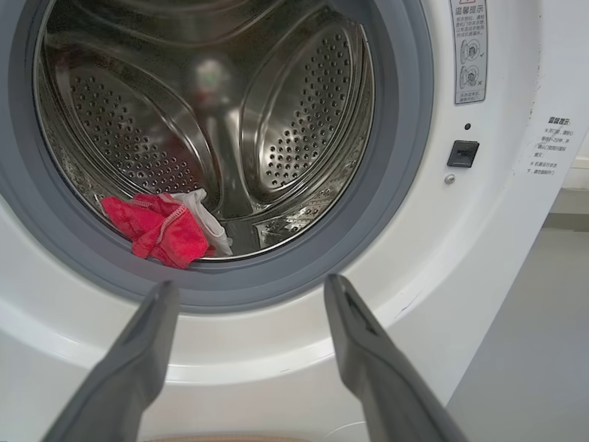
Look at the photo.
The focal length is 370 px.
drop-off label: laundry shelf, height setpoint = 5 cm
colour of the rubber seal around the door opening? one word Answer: gray
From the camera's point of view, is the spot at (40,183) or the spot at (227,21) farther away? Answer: spot at (227,21)
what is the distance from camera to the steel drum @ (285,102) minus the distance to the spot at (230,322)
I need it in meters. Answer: 0.194
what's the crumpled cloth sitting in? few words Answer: a washing machine drum
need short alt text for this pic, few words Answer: Gripper facing an open front-load washer
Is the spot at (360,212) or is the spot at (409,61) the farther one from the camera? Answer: spot at (360,212)
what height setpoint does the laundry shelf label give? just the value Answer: 5 cm
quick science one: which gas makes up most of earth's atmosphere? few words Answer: nitrogen
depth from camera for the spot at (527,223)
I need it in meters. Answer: 0.322
